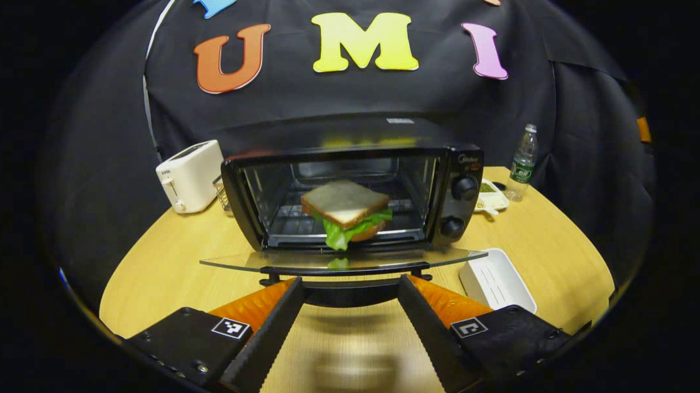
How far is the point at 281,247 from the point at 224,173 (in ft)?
0.505

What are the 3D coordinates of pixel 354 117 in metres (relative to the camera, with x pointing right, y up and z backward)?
(0.014, 0.273, -0.593)

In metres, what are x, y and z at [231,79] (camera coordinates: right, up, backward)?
(-0.399, 0.437, -0.500)

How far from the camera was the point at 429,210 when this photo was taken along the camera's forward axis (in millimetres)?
273

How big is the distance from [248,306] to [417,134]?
28.5 centimetres

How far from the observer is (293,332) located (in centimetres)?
20.1

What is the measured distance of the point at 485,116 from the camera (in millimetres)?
578

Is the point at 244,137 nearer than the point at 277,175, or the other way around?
the point at 277,175

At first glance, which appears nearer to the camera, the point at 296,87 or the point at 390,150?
the point at 390,150

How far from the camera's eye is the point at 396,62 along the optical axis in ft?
1.683

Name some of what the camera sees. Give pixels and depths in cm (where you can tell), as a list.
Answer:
- wooden table [544,239]
- white tray [496,278]: 23.5 cm
- black oven [335,137]: 27.0 cm
- white toaster [190,175]: 38.6 cm

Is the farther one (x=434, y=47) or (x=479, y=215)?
(x=434, y=47)

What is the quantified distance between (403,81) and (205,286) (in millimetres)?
765

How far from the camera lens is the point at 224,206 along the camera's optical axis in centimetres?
42.3

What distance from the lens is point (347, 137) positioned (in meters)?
0.266

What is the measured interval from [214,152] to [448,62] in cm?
80.7

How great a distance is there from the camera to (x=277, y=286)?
12.6 centimetres

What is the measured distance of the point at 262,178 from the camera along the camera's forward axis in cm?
29.5
